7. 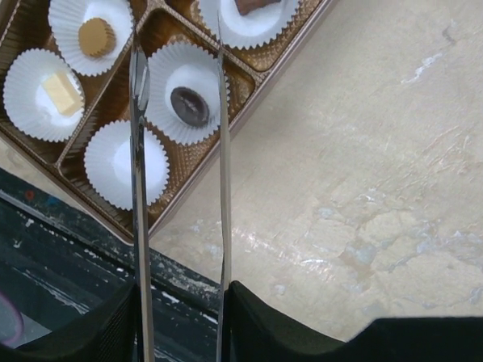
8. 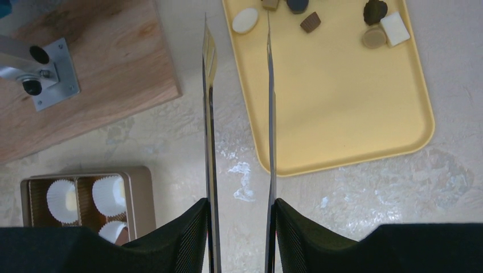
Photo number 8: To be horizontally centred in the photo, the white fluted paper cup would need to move right.
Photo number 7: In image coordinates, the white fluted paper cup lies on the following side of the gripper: left.
